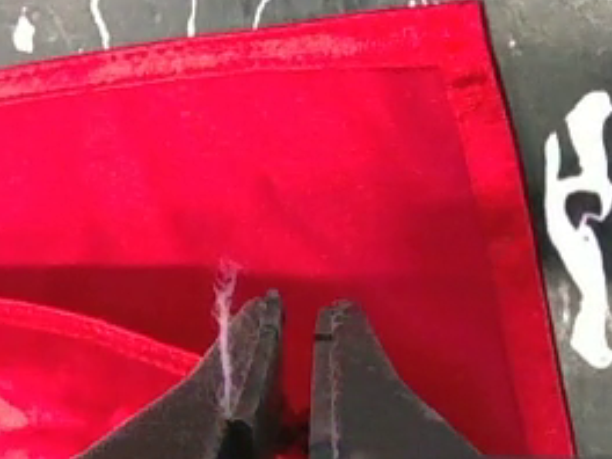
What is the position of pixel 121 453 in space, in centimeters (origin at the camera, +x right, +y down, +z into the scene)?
(-1.6, 2.0, 8.9)

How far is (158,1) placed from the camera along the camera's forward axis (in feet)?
0.671

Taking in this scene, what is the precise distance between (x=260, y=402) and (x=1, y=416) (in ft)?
0.491

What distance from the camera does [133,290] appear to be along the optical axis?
22.2 cm

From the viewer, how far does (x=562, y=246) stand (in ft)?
0.610

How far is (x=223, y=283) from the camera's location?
212mm

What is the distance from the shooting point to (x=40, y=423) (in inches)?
9.13

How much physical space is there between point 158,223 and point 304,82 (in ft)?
0.151

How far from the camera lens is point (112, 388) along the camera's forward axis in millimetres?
224

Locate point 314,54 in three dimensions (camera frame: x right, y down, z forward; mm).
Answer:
(2, -34, 192)

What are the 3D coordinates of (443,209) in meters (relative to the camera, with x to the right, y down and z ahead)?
(0.026, -0.004, 0.190)

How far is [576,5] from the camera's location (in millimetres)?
173

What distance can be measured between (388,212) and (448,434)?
0.340 feet

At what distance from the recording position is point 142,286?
221 millimetres

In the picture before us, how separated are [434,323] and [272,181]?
0.043 meters

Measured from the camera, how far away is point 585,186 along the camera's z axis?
181 millimetres
